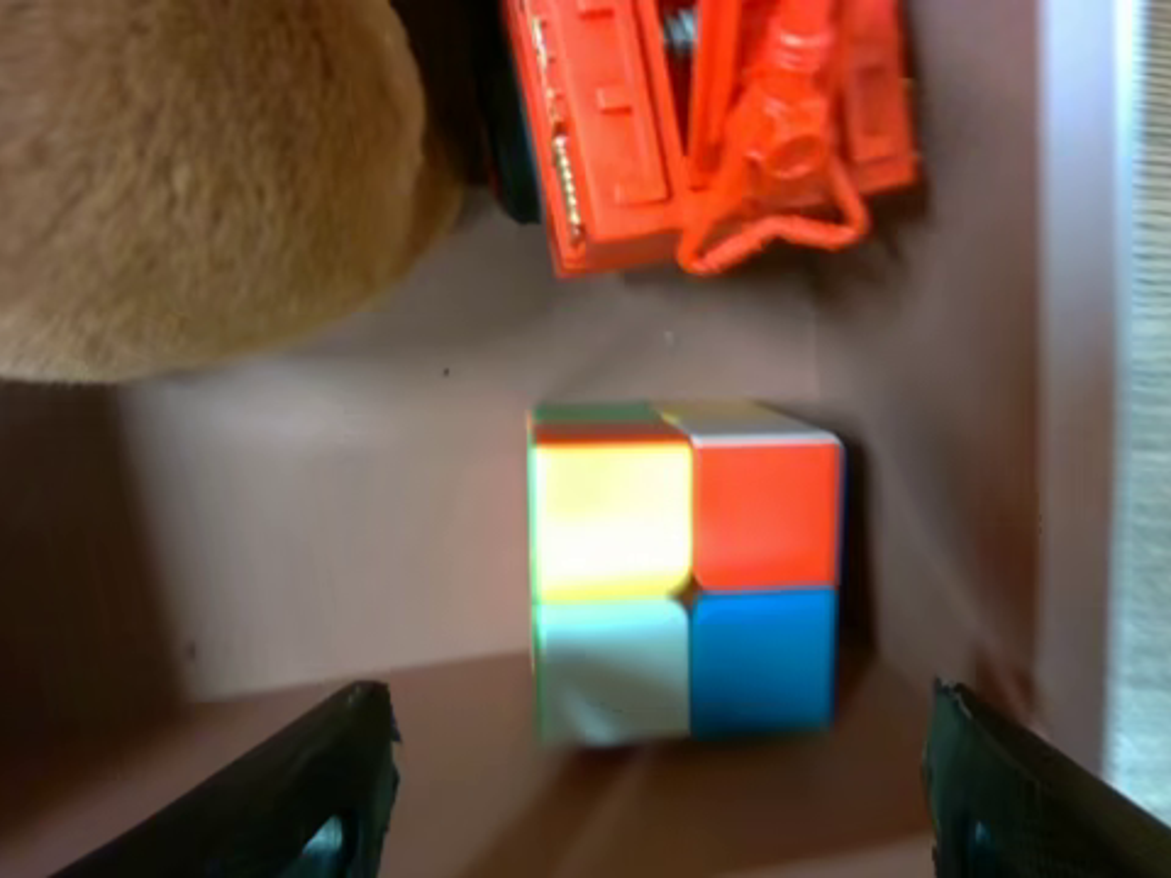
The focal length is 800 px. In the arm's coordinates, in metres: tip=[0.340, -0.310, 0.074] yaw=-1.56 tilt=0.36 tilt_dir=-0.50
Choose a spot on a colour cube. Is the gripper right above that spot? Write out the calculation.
Colour cube: pixel (681, 491)
Spot straight below the gripper: (594, 542)
Offset right in the picture: about 0.010 m
Offset up in the picture: about 0.020 m
Picture right, in the arm's axes = (cos(yaw), sin(yaw)) = (cos(-1.56), sin(-1.56)) = (0.011, -1.000)
Picture up, in the arm's axes = (-sin(yaw), cos(yaw)) = (1.000, 0.011)
Move = offset right * picture right + offset up * picture up = 0.010 * (0.011, -1.000) + 0.020 * (1.000, 0.011) = (0.020, -0.010) m
New position = tip + move = (0.340, -0.310) + (0.020, -0.010) = (0.360, -0.320) m
Distance to move = sqrt(0.020^2 + (-0.010)^2) = 0.022 m
Lined up (within 0.02 m)? 0.022 >= 0.02, so no
